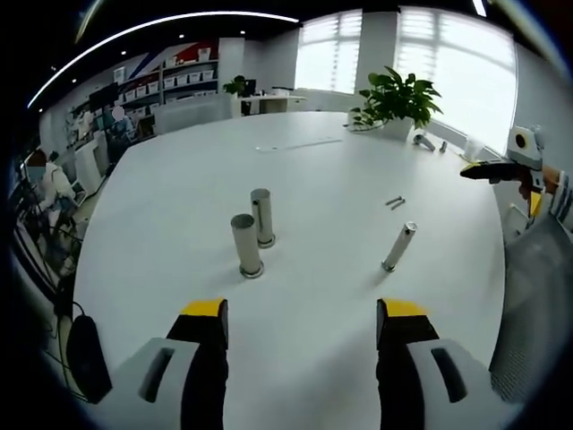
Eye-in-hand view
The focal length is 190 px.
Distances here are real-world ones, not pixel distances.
range point <270, 150> to point <365, 194> ... 263 millimeters
foreground pick, point <450, 188> vs point <206, 253> ... Point <206, 253>
estimated depth of point <270, 150> ... 451 millimeters
point <229, 89> to point <206, 253> straight line ... 3241 millimeters
